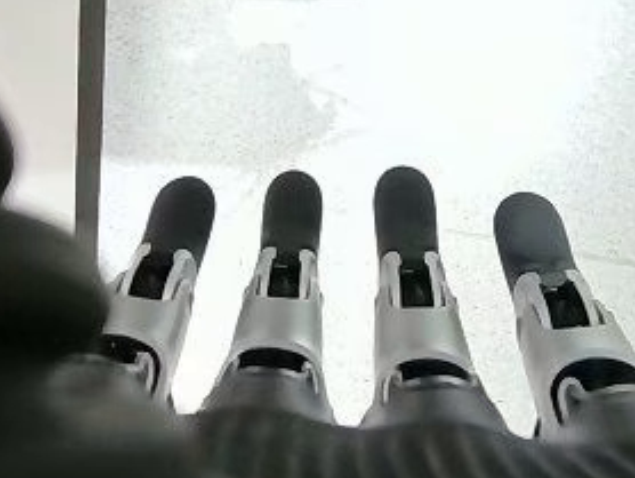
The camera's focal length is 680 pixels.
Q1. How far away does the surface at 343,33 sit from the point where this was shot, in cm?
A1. 54.1

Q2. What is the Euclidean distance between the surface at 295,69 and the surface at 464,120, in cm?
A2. 14.6

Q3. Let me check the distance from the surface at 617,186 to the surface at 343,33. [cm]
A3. 25.8

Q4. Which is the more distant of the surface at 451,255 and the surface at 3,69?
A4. surface at 451,255

